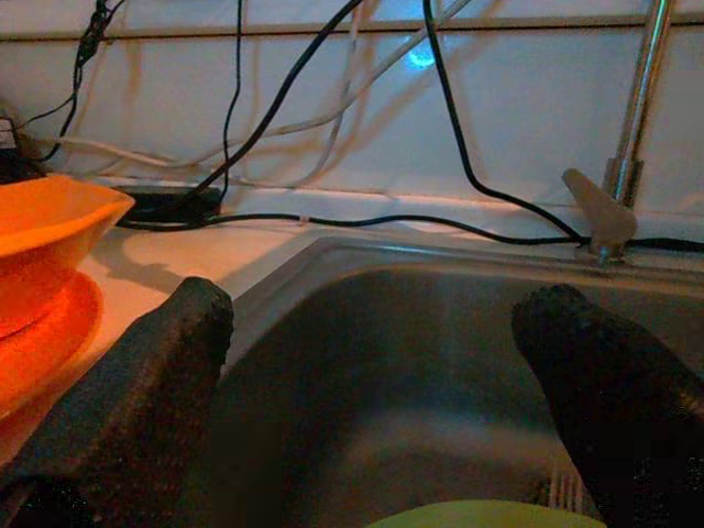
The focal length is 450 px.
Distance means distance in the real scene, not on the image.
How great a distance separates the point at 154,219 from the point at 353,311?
0.26 meters

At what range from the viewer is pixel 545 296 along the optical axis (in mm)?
94

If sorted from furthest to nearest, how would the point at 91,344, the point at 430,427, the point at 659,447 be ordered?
the point at 430,427 → the point at 91,344 → the point at 659,447

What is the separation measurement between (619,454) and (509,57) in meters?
0.40

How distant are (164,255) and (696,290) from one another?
0.43 metres

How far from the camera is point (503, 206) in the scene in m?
0.44

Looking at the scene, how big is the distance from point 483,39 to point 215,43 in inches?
10.65

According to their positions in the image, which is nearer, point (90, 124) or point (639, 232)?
point (639, 232)

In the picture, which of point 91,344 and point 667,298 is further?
point 667,298

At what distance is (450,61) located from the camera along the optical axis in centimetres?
40.6

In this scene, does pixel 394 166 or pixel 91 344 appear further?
pixel 394 166

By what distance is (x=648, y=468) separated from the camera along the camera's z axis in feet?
0.22

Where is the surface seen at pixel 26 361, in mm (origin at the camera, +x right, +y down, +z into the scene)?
(-136, 43, 187)

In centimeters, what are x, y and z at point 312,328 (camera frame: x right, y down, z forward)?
(-2.9, 5.2, 33.8)

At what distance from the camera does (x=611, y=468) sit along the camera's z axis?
2.88 inches

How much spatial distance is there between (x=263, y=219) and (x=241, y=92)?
137 mm

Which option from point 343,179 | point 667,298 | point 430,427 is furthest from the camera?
point 343,179

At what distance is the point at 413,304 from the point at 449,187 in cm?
13.4

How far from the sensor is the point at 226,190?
51.3 centimetres

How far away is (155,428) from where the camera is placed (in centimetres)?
6.6

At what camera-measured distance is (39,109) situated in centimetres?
56.3

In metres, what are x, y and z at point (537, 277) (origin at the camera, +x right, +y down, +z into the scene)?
(0.155, 0.015, 0.371)

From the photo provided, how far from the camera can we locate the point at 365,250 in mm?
418
